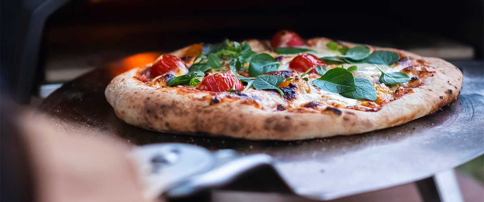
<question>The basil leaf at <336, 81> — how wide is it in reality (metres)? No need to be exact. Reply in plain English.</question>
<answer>About 0.02 meters.</answer>
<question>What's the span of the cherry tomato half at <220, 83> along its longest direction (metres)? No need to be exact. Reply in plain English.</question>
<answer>I'd put the cherry tomato half at <220, 83> at 0.04 meters.</answer>
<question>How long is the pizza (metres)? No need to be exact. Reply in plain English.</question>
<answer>My estimate is 0.29 meters.</answer>
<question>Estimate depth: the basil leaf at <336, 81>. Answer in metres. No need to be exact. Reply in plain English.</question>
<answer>I'd say 0.42 meters.</answer>
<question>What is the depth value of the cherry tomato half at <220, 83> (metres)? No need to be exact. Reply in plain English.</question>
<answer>0.42 meters, roughly.</answer>
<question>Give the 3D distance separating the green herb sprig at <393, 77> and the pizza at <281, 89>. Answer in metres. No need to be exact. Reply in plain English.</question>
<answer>Around 0.10 meters.</answer>
